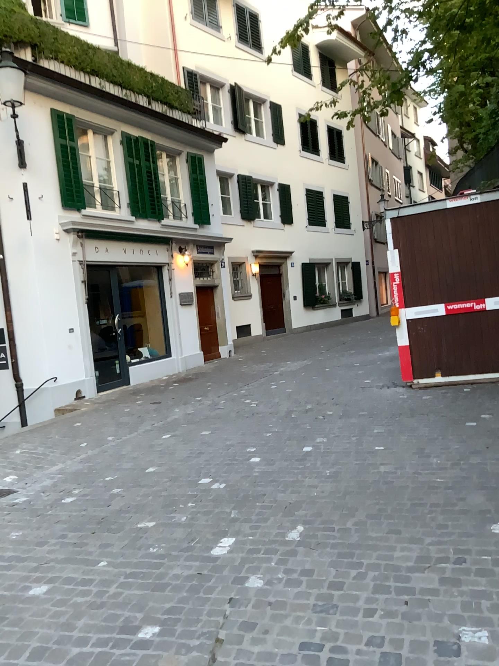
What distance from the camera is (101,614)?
2654 millimetres

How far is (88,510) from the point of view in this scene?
4164 millimetres

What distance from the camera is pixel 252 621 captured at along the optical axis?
245 cm

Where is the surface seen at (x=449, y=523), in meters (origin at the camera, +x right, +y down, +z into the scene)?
(1.17, 1.14, 3.22)

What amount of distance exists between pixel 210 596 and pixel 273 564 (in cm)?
40

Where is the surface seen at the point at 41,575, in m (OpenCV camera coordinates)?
(-1.17, 1.41, 3.14)

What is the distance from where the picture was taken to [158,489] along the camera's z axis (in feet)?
14.7

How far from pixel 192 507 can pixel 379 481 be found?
1.38m

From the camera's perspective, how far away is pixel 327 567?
112 inches

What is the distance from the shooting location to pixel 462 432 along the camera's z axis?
4.84 metres

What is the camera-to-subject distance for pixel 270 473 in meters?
4.59

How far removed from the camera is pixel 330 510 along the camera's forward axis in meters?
3.64

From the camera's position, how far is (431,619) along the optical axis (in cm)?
231

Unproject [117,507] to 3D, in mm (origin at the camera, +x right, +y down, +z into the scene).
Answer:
(-985, 1360, 4152)
